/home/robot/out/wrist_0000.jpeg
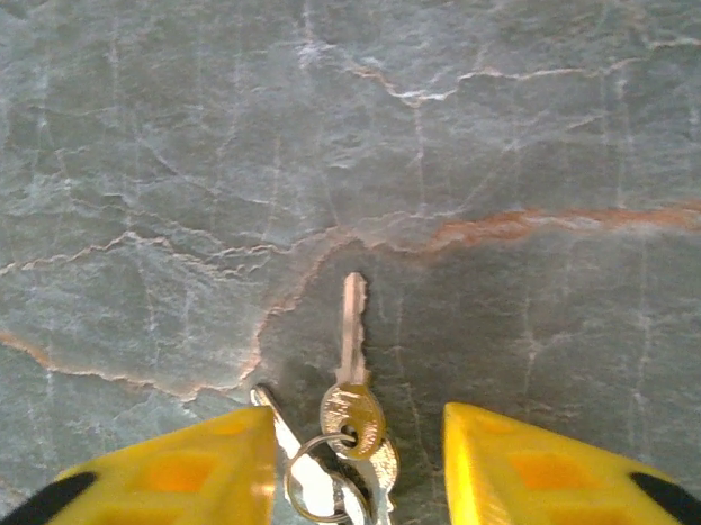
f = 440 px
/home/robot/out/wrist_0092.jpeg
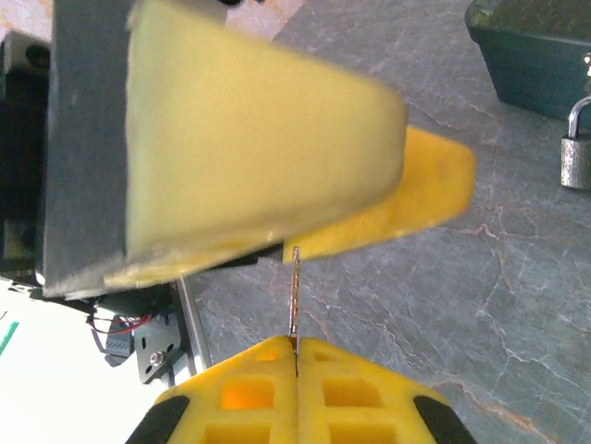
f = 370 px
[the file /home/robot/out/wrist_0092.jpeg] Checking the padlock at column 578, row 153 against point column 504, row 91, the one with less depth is the padlock at column 578, row 153.
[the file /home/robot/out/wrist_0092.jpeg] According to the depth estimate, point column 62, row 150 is 68 millimeters from the camera.
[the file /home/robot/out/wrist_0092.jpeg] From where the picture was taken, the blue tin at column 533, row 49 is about 189 millimeters away.
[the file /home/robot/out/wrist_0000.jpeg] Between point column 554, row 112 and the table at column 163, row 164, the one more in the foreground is point column 554, row 112.
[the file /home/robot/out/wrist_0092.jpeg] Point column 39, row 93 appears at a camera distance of 93 millimeters.
